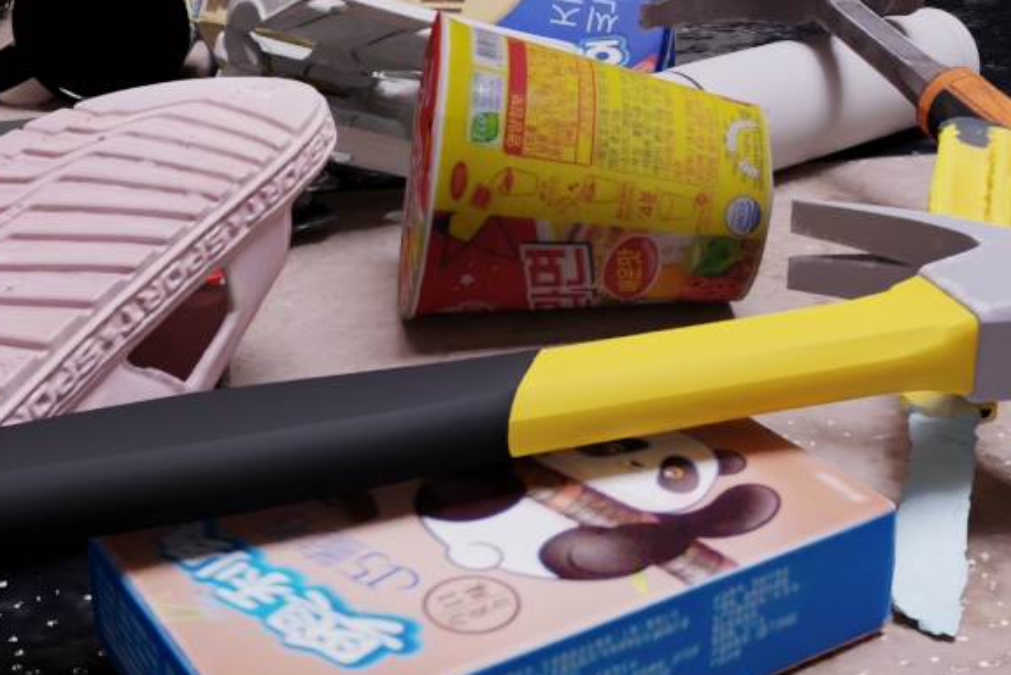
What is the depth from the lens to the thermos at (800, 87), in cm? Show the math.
Opposite edges: (665, 79), (950, 13)
Actual size across the line of sight ~ 12.5 cm
Size in the image = sqrt((950 - 665)**2 + (79 - 13)**2) = 293 px
Focal length ~ 1610 px
Distance = focal length * actual size / size in the image = 1610 * 12.5 / 293 = 68.7 cm
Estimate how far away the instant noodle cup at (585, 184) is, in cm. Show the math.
Opposite edges: (408, 166), (772, 166)
Actual size across the line of sight ~ 11.9 cm
Size in the image = 772 - 408 = 364 px
Distance = focal length * actual size / size in the image = 1610 * 11.9 / 364 = 52.6 cm
